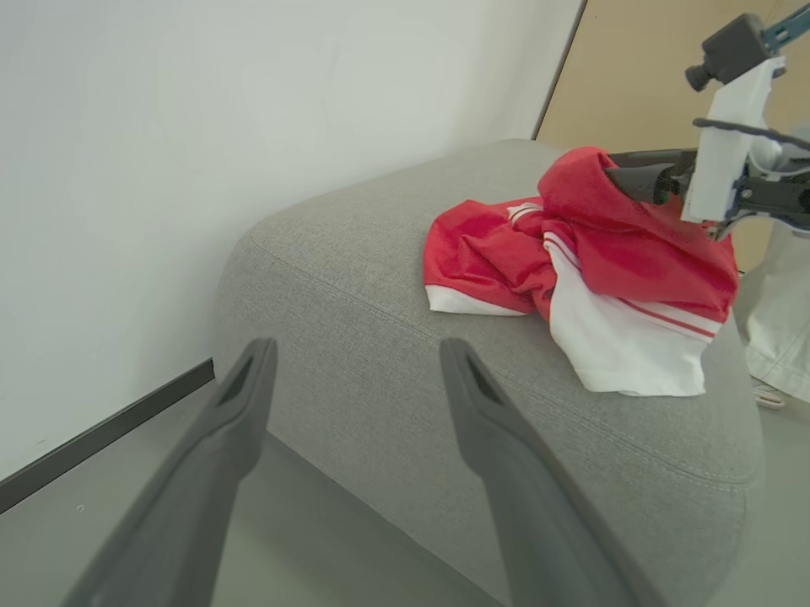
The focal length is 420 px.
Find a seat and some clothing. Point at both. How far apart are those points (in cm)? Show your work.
Seat: pixel (351, 278), depth: about 38.3 cm
Clothing: pixel (494, 254), depth: about 33.9 cm
Offset across the image: about 12.0 cm
Depth offset = 38.3 - 33.9 = 4.4 cm
Distance = sqrt(offset across the image^2 + depth offset^2) = sqrt(12.0^2 + 4.4^2) = 12.8 cm
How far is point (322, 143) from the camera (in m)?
0.644
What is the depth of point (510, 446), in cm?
7.3
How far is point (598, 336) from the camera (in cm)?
30.9
